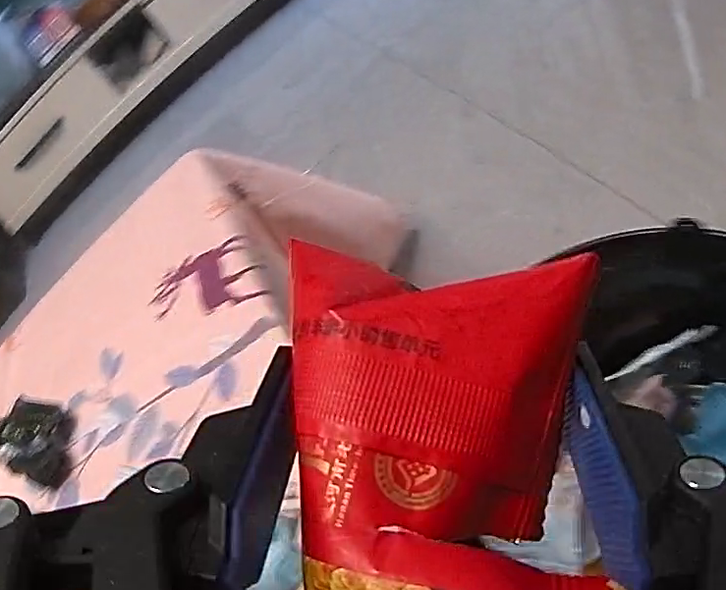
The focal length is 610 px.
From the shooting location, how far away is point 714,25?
0.834m

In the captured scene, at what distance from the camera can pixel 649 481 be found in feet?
0.249

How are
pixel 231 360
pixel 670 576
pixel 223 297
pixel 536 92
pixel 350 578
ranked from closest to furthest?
pixel 670 576, pixel 350 578, pixel 231 360, pixel 223 297, pixel 536 92

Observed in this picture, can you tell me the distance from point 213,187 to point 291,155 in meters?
0.784

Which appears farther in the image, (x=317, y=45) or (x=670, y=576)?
(x=317, y=45)

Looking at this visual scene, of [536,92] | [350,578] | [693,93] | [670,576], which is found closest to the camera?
[670,576]

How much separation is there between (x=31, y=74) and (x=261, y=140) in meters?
0.925

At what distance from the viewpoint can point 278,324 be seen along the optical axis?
0.392 meters

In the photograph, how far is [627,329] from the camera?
0.304 metres

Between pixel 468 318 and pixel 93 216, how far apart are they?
6.090 feet

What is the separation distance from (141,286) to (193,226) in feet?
0.231

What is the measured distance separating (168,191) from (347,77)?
88.8cm

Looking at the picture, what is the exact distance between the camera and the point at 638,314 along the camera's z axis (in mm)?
297

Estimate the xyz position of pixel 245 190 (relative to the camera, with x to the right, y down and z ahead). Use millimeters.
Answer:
(-125, -107, 624)

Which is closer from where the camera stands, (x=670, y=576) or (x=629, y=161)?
(x=670, y=576)

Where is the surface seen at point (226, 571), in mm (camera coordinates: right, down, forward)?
(-19, 37, 73)

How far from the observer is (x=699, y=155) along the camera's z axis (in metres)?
0.741

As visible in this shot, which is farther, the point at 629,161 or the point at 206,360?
the point at 629,161

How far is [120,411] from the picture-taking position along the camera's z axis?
436 mm

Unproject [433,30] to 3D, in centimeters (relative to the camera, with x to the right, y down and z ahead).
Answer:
(15.3, -59.5, 127.1)

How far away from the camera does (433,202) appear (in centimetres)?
97.8

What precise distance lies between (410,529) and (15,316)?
1.981m

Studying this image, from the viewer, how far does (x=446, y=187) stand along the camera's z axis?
0.981m
